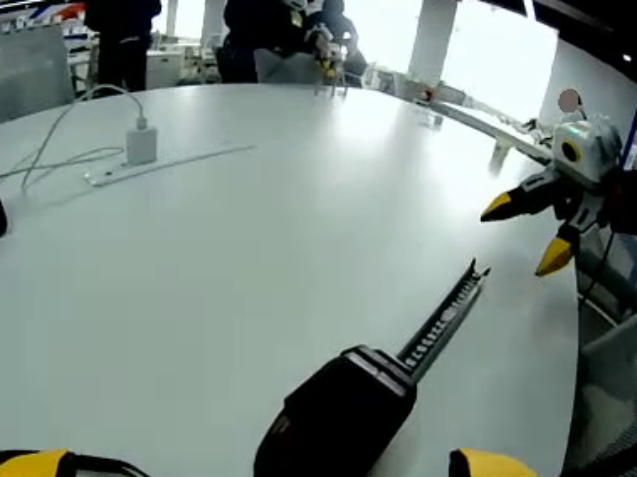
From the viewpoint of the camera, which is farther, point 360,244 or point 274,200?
point 274,200

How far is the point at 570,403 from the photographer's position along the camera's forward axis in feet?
0.858

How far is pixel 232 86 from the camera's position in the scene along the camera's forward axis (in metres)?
1.260

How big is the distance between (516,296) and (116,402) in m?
0.442

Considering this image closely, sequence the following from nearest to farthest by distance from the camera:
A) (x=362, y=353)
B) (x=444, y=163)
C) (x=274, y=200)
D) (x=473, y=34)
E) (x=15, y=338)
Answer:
(x=362, y=353) → (x=15, y=338) → (x=274, y=200) → (x=444, y=163) → (x=473, y=34)

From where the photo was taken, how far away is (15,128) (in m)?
0.615

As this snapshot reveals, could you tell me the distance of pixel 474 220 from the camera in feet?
1.895

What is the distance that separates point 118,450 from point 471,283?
1.191 feet

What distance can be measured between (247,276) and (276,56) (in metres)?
1.416

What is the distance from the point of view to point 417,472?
0.623 feet

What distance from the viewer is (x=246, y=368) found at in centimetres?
23.2

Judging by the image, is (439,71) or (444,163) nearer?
(444,163)

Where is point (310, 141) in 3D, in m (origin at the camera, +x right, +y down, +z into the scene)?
(-0.014, -0.205, 0.734)

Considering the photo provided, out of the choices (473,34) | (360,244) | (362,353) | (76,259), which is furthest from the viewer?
(473,34)

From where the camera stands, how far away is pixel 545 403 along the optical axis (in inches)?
10.16

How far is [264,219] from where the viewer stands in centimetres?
41.2

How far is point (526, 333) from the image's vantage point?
0.340 metres

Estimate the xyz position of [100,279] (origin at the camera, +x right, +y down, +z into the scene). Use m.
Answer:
(-0.191, 0.031, 0.270)

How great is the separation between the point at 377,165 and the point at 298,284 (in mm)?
435

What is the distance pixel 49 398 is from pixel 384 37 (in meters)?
6.167

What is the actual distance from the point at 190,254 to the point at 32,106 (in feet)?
3.116

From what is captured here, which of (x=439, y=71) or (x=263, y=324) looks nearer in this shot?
(x=263, y=324)

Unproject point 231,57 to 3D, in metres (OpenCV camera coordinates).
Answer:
(-0.362, -0.830, 1.431)
